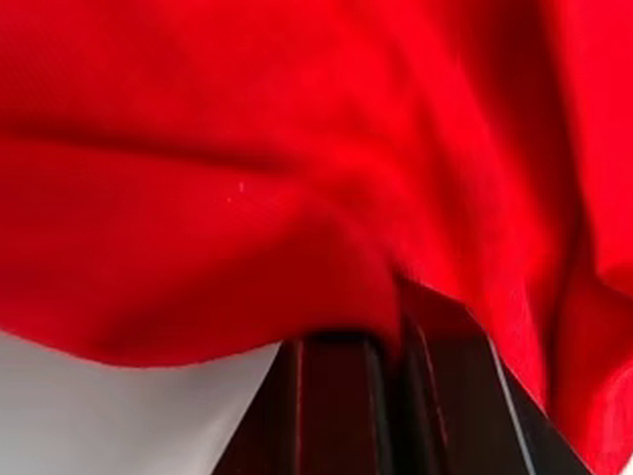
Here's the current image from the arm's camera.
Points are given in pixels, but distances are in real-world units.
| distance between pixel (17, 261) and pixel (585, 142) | 7.6cm |
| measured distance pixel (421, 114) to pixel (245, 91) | 2.4cm |
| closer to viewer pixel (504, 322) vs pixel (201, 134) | pixel (201, 134) |
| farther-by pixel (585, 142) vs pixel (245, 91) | 2.5cm |
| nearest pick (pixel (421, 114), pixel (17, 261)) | pixel (17, 261) |
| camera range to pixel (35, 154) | 7.5cm |
